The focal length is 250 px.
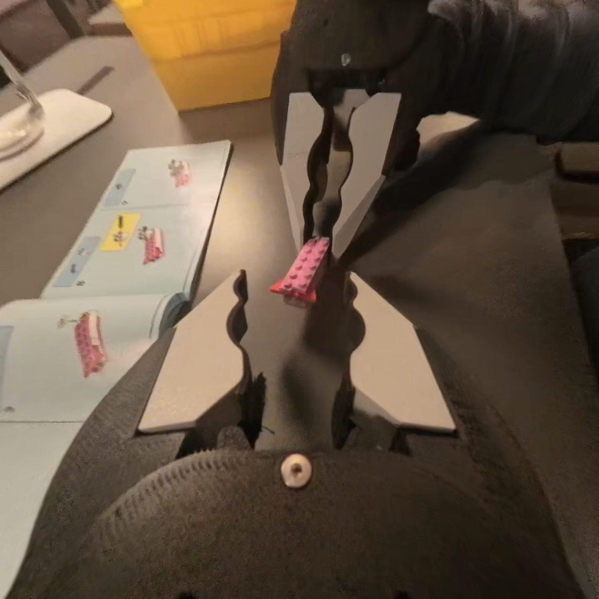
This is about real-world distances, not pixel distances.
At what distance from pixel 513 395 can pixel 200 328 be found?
167 millimetres

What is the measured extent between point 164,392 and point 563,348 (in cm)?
20.8

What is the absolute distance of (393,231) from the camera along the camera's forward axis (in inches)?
7.92

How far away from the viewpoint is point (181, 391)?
0.070 m

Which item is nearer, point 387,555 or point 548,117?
point 387,555

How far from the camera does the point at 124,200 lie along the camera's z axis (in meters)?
0.250

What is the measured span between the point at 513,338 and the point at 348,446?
0.119 metres

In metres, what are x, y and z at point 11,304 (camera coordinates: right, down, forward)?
(-0.204, 0.003, 0.178)

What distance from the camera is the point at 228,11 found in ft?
0.792

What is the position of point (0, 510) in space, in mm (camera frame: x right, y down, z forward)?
(-166, 117, 140)

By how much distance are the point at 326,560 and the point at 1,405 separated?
0.736 feet

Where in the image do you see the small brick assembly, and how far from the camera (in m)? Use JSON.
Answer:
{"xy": [303, 272], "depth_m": 0.154}

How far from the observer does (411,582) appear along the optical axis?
0.124ft

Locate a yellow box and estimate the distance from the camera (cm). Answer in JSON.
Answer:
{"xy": [210, 48], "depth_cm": 26.6}

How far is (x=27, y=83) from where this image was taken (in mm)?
412

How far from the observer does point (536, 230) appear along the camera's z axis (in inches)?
7.38

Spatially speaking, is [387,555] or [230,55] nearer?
[387,555]

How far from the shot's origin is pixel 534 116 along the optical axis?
214 millimetres

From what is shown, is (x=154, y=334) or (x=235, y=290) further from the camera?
(x=154, y=334)

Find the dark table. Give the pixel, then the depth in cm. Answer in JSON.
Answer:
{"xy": [486, 259], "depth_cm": 18.1}

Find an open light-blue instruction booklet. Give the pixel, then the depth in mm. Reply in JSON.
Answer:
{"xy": [146, 226], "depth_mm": 229}
